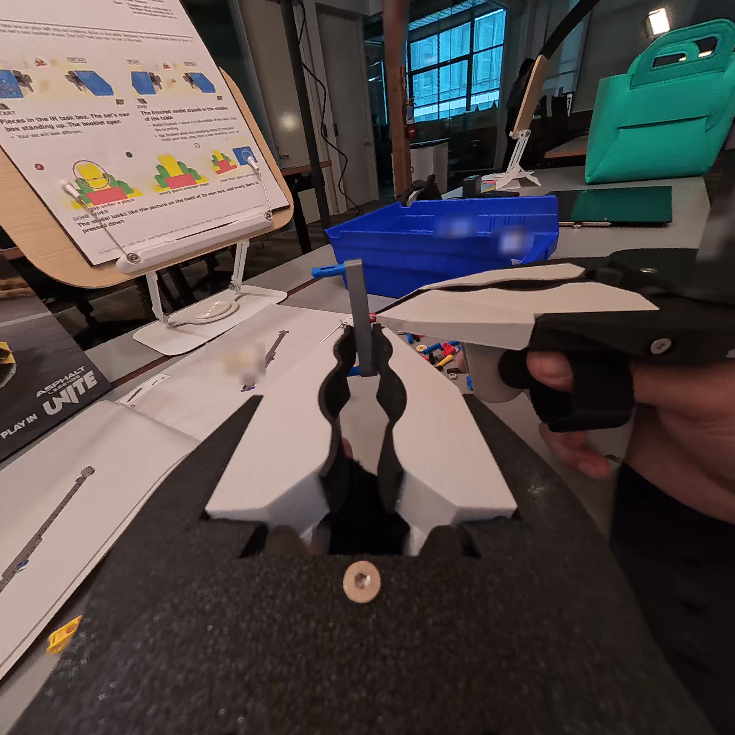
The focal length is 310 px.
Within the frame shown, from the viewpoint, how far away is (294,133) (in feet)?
13.952

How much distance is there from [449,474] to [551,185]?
1.347 m

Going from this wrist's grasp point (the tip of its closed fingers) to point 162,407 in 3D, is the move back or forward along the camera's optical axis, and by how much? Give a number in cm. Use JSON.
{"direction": "forward", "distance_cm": 17.9}

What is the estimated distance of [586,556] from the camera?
57 millimetres

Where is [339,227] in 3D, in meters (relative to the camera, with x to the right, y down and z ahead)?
(-0.045, -0.228, 0.503)

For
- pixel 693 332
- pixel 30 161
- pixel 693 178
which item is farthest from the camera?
pixel 693 178

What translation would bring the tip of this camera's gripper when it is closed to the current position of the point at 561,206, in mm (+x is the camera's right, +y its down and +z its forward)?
(497, -399, 637)

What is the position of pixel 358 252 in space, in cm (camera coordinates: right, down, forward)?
(-1.3, -17.7, 47.2)

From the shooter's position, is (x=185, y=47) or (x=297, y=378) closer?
(x=297, y=378)

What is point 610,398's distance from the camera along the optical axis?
4.50 inches

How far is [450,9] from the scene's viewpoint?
15.445 ft

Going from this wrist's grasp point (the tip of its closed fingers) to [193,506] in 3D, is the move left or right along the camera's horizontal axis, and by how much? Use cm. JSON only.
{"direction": "left", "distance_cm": 3.6}

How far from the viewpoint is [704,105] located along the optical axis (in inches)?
31.13

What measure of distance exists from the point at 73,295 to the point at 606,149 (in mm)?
2485

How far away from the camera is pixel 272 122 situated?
13.078 ft

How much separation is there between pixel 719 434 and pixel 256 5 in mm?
5542

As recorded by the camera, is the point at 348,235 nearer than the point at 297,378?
No

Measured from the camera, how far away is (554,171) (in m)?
1.323

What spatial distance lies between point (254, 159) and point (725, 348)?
1.837 feet

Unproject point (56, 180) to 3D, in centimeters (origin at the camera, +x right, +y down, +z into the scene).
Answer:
(-32.6, -19.6, 32.3)

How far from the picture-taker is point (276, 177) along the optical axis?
1.608 ft

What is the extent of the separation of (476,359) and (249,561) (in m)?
0.119

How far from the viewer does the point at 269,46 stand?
372.8 cm

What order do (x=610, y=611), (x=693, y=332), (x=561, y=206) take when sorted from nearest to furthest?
(x=610, y=611) → (x=693, y=332) → (x=561, y=206)

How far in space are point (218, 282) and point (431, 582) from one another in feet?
9.378

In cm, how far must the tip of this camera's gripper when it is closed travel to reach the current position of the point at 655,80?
125.3

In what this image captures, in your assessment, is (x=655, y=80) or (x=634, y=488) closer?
(x=634, y=488)
